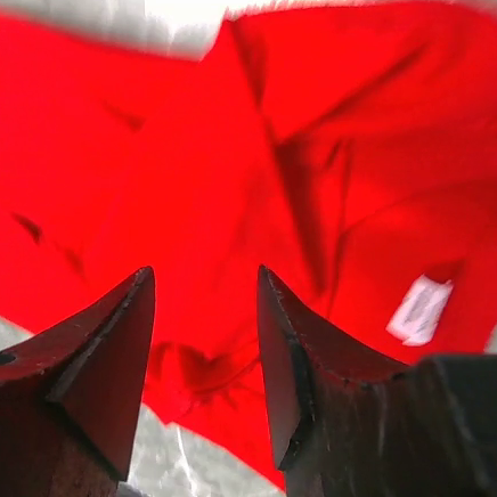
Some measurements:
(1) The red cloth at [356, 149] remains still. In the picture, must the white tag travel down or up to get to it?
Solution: Up
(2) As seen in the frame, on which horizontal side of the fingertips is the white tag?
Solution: Right
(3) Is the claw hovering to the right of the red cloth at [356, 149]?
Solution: No
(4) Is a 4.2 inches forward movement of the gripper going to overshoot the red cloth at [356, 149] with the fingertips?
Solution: Yes
